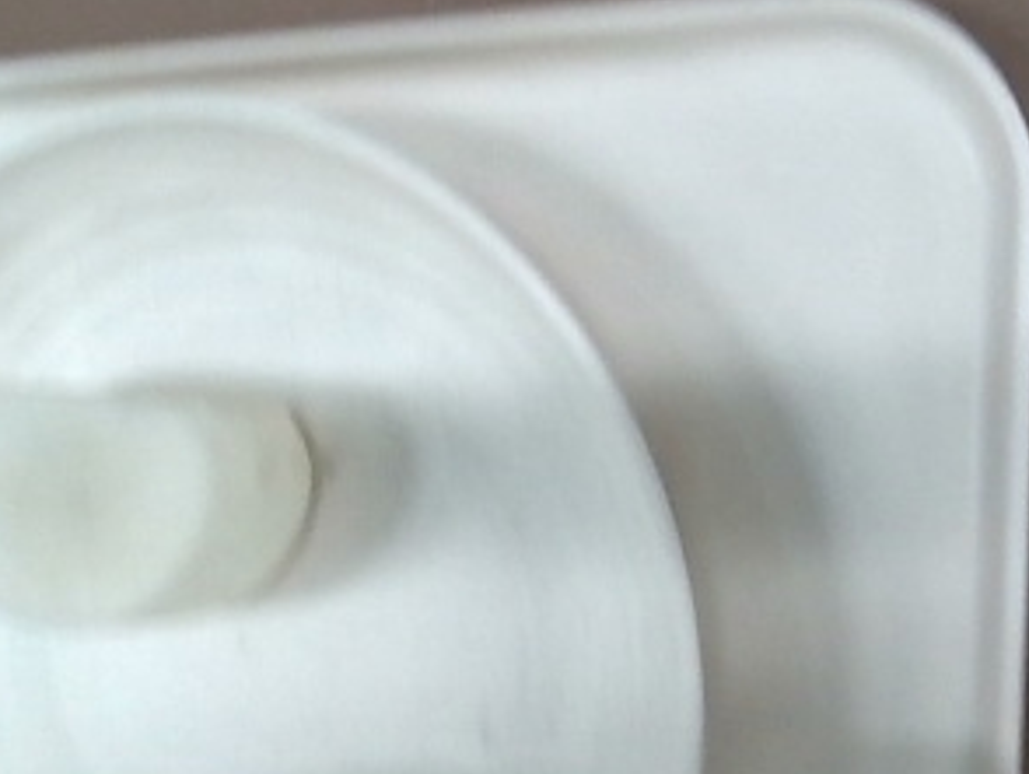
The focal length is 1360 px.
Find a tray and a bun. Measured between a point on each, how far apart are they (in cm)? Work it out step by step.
Tray: at (873, 337), depth ≈ 21.0 cm
Bun: at (131, 502), depth ≈ 22.3 cm
Offset in the image plane ≈ 12.3 cm
Depth offset = 22.3 - 21.0 = 1.3 cm
Distance = √(offset in the image plane² + depth offset²) = √(12.3² + 1.3²) = 12.4 cm
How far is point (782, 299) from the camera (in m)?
0.215
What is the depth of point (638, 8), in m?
0.222
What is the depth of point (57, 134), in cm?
25.2
